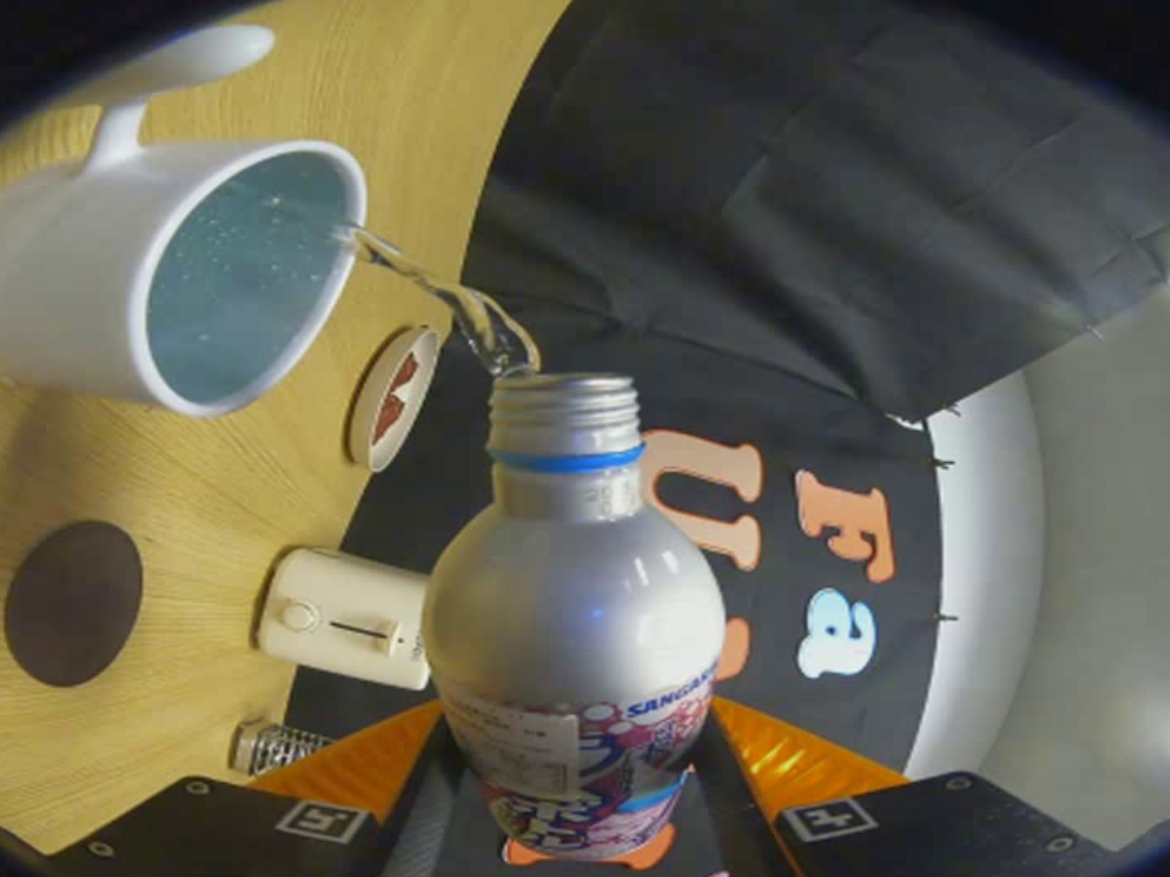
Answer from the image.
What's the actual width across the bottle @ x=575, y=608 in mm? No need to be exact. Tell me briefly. The bottle @ x=575, y=608 is approximately 60 millimeters in width.
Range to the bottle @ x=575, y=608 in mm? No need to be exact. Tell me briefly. Measured from the camera, the bottle @ x=575, y=608 is 92 millimeters away.
